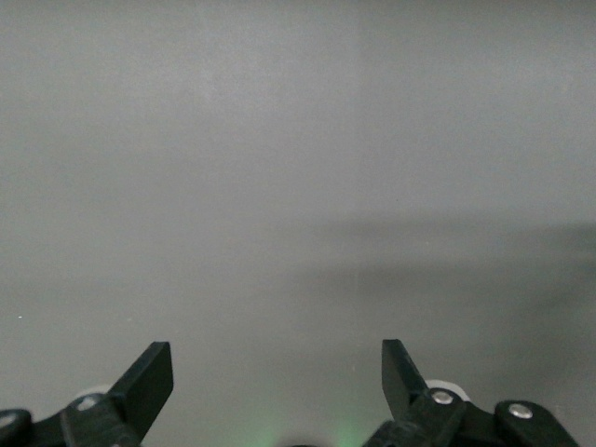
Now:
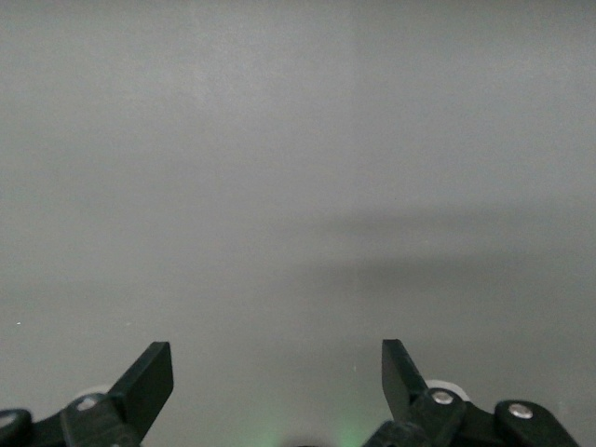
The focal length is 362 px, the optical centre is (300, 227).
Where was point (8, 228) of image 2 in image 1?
[12, 223]
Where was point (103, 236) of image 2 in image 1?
[106, 232]
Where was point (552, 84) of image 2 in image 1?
[554, 90]
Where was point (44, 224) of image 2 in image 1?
[47, 219]
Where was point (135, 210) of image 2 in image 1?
[139, 207]
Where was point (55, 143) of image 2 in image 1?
[61, 139]
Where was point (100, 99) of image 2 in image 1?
[106, 96]
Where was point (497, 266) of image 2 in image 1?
[497, 269]
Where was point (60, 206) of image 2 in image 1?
[64, 201]
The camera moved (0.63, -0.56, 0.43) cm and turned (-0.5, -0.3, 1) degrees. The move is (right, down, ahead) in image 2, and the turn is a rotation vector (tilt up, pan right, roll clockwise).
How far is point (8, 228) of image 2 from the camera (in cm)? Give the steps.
Match in image 1: (12, 223)
Lens distortion: small
With the camera's turn undone = (12, 223) rotated by (0.5, 0.3, -1) degrees = (15, 225)
Disparity in x = 15 - 8 = 7 px, too small to triangulate
Depth ≈ 56.5 cm
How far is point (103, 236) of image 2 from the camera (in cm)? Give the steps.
Match in image 1: (106, 232)
Lens distortion: small
With the camera's turn undone = (106, 232) rotated by (0.5, 0.3, -1) degrees = (109, 232)
Disparity in x = 109 - 103 = 6 px, too small to triangulate
Depth ≈ 56.5 cm
